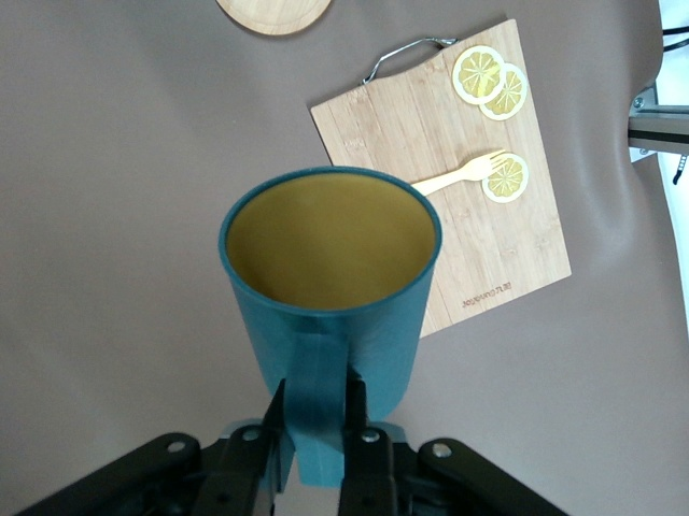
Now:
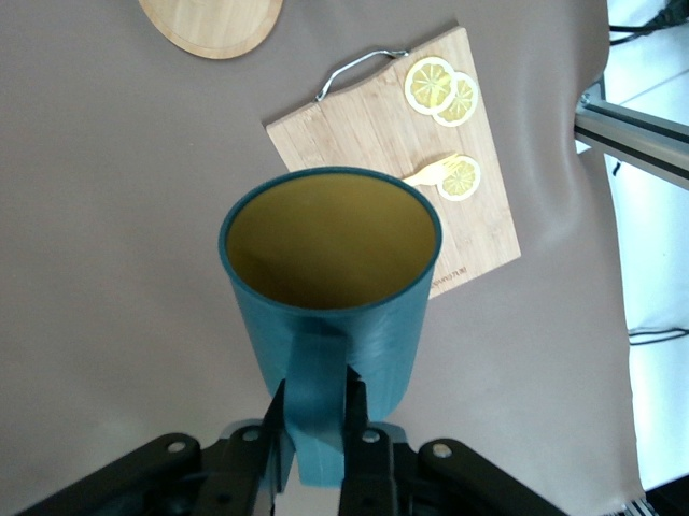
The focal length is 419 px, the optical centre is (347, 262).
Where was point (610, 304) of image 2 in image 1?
[673, 346]
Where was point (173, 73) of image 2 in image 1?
[226, 48]
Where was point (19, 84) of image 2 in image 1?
[81, 49]
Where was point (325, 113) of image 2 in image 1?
[371, 96]
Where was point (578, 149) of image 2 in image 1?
[632, 158]
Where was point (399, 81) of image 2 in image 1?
[448, 68]
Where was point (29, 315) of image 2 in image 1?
[44, 296]
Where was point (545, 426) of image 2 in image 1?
[599, 499]
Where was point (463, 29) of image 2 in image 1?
[513, 20]
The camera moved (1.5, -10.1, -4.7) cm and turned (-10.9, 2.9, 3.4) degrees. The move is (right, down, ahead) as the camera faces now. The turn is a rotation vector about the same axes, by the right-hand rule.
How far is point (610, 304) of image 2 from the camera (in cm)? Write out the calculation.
Same point in image 1: (673, 346)
Lens distortion: small
Without the rotation = (673, 346) rotated by (10.9, -2.9, -3.4) degrees = (638, 246)
Parallax in y = 246 - 304 = -58 px
Pixels from centre = 246 - 262 = -16 px
Depth = (focal length × move down - pixels from centre × move ahead) / parallax = (419 × (-10.1) - (-16) × (-4.7)) / (-58) = (-4231.9 - 75.2) / (-58) = -4307.1 / (-58) = 74.3 cm
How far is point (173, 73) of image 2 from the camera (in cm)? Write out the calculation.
Same point in image 1: (226, 48)
Lens distortion: small
Without the rotation = (226, 48) rotated by (10.9, -2.9, -3.4) degrees = (168, -60)
Parallax in y = -60 - 73 = -133 px
Pixels from centre = -60 - 262 = -322 px
Depth = (focal length × move down - pixels from centre × move ahead) / parallax = (419 × (-10.1) - (-322) × (-4.7)) / (-133) = (-4231.9 - 1513.4) / (-133) = -5745.3 / (-133) = 43.2 cm
